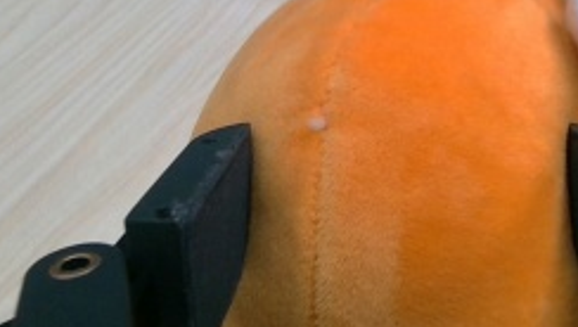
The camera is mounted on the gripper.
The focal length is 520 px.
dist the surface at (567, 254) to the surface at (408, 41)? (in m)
They're about 0.044 meters apart.
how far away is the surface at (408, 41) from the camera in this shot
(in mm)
85 millimeters.
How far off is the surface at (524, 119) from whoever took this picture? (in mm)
I'd estimate 81 millimeters.
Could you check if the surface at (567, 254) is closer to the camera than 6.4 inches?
Yes
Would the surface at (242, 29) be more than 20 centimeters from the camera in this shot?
Yes
